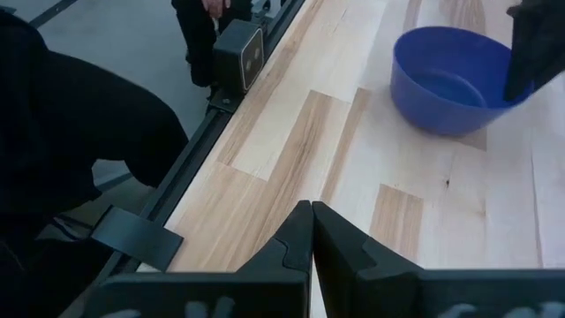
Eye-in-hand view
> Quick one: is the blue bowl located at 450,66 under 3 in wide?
nope
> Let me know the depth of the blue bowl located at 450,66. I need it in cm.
29.8
